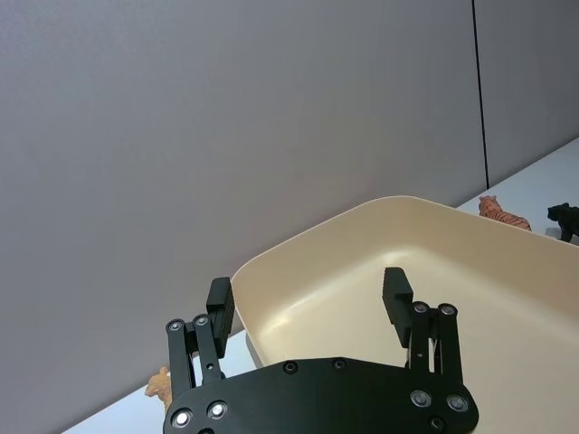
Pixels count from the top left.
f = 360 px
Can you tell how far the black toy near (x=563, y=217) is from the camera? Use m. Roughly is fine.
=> about 0.38 meters
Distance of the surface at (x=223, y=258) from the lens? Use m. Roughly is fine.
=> about 0.39 meters
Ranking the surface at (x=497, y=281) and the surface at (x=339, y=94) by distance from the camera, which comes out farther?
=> the surface at (x=339, y=94)
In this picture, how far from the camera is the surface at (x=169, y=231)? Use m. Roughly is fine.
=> about 0.35 meters
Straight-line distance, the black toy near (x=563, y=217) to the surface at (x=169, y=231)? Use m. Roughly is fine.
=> about 0.41 meters
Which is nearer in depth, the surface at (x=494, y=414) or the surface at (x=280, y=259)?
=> the surface at (x=494, y=414)
